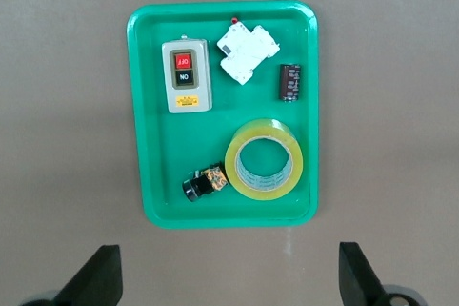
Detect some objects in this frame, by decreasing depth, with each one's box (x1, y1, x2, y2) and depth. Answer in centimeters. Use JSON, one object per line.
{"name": "green plastic tray", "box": [127, 1, 319, 229], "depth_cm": 56.9}
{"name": "yellow tape roll", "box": [224, 119, 304, 200], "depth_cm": 53.7}
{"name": "black cylindrical capacitor", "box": [279, 64, 301, 101], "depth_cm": 52.1}
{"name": "white circuit breaker", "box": [217, 22, 280, 85], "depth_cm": 50.6}
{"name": "white circuit breaker", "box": [162, 36, 212, 113], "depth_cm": 49.4}

